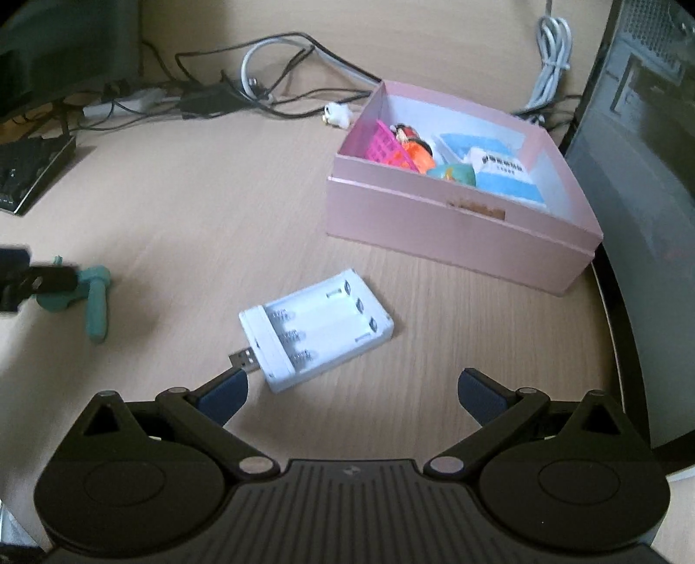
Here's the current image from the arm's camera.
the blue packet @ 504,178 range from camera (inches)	9.7
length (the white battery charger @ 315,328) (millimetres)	90
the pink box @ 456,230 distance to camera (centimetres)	20.6
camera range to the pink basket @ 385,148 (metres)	0.227
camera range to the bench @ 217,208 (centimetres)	24.4
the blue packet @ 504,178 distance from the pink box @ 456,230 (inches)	3.7
